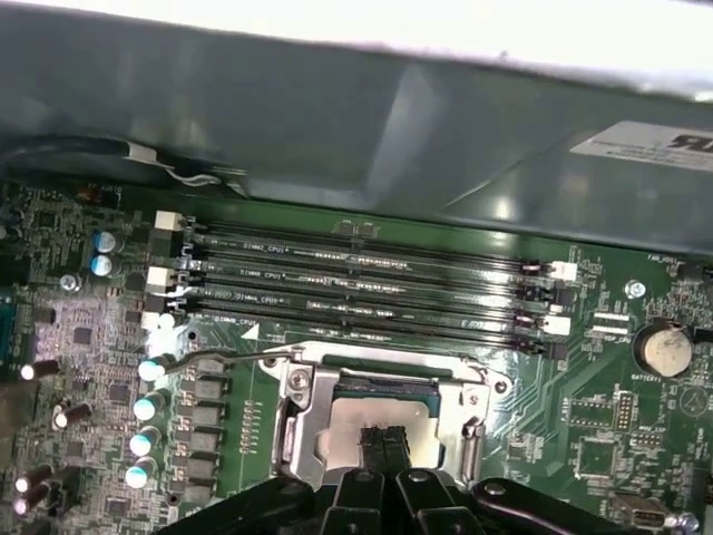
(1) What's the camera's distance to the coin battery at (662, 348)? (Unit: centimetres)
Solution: 18 cm
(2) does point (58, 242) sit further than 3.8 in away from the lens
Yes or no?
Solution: Yes
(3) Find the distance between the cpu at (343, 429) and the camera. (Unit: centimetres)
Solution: 17 cm
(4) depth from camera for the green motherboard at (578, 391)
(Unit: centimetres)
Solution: 18 cm
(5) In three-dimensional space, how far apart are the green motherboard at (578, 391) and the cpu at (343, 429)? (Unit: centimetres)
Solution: 10 cm
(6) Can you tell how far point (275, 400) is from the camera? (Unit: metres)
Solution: 0.18 m
